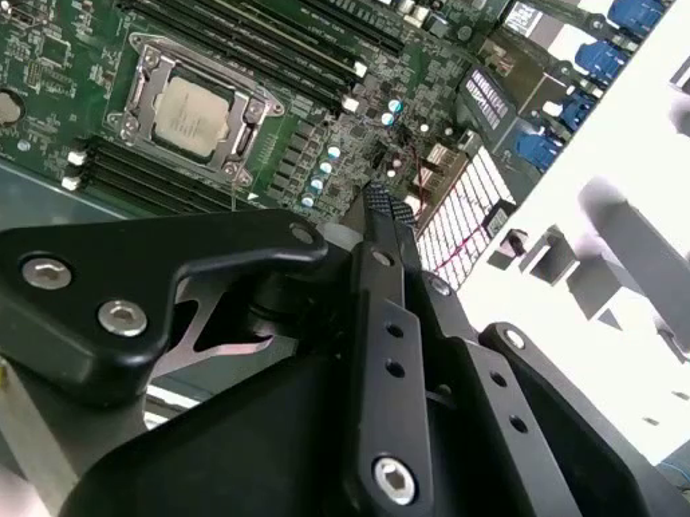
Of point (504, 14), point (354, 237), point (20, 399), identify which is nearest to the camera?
point (20, 399)

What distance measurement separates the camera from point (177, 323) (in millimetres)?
94

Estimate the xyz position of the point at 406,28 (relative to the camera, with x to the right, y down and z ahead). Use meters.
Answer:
(0.036, -0.136, 0.314)

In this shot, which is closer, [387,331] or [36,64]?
[387,331]

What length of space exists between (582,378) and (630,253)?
17.0 centimetres

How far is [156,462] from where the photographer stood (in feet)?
0.193

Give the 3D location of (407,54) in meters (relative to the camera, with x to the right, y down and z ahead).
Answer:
(0.038, -0.124, 0.322)

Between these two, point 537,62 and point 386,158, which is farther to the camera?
point 386,158

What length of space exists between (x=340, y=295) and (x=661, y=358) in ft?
1.533

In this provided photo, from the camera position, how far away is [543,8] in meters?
0.261

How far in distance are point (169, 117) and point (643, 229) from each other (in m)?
0.323

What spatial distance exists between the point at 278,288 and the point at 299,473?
46mm

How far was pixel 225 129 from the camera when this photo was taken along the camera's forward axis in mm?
343

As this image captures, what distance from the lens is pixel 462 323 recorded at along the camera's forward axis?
0.114m

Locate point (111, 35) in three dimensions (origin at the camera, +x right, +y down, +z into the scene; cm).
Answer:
(-14.2, -13.6, 31.9)

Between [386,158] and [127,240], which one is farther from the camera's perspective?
[386,158]

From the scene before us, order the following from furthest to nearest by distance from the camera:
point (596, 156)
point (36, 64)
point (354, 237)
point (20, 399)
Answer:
point (36, 64) → point (596, 156) → point (354, 237) → point (20, 399)

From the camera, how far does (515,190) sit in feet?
0.823

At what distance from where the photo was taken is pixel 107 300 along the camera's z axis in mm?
74

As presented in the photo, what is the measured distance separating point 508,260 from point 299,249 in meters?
0.140

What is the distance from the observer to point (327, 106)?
1.108 feet

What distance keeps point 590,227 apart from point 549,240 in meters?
0.035

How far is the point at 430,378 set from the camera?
4.06 inches
